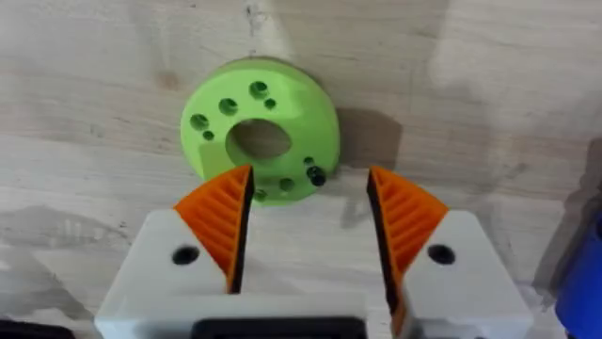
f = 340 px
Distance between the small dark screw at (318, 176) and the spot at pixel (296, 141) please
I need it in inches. 0.8 inches
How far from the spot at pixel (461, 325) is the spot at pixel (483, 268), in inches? 0.9 inches
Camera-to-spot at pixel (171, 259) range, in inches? 4.3 inches
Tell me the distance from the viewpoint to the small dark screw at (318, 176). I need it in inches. 6.4 inches
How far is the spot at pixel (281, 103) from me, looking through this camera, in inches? 5.6 inches
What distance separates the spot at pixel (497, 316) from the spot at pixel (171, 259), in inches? 3.8 inches
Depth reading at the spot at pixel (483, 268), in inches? 4.2 inches
